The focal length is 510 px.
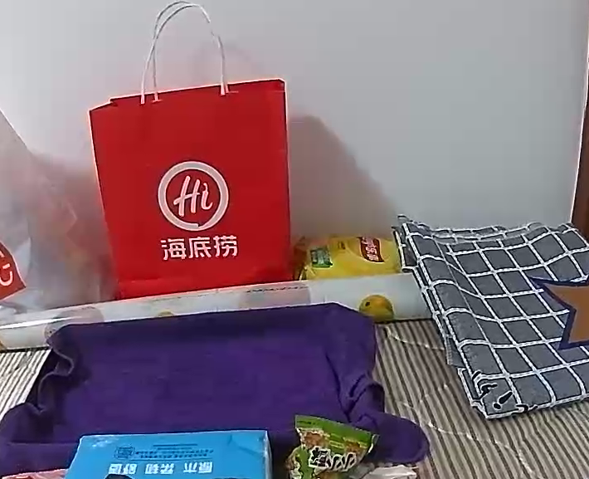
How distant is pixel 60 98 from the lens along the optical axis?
2.148 ft

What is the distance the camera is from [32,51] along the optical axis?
2.056 ft

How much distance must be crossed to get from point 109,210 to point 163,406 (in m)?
0.250

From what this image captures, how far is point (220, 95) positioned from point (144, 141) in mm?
100

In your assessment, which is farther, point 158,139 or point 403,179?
point 403,179

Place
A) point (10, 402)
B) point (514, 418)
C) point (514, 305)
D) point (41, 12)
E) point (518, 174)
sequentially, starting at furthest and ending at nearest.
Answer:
point (518, 174) → point (41, 12) → point (514, 305) → point (10, 402) → point (514, 418)

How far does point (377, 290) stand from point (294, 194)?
20.5cm

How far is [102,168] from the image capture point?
57.1cm

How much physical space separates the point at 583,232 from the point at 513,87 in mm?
257

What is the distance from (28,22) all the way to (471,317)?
0.699m

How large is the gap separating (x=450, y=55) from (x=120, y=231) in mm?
490

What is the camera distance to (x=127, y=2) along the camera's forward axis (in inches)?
24.24

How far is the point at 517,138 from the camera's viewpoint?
70.2 centimetres

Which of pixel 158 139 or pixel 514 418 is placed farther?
pixel 158 139

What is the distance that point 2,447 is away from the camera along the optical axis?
37.8 centimetres

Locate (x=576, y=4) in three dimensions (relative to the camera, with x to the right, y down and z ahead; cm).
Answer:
(39.7, -37.4, 62.5)

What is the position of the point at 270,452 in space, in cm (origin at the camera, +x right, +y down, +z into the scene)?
(-2.2, 16.9, 38.5)

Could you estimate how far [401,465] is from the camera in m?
0.387

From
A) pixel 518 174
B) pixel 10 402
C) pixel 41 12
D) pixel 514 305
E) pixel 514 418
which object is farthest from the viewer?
pixel 518 174

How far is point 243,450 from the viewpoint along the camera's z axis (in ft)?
1.112

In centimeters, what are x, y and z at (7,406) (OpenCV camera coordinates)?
(-32.6, 16.6, 48.2)

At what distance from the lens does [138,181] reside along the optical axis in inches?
22.81

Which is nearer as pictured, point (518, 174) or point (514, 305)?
point (514, 305)
